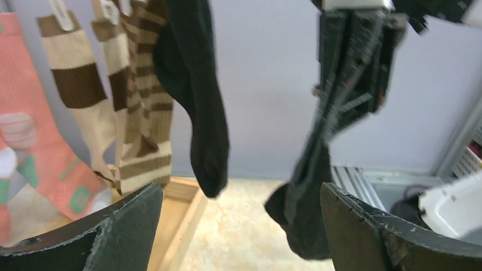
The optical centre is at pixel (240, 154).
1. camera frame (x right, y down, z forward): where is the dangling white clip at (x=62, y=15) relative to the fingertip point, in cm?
(-23.9, -20.5, 22.0)
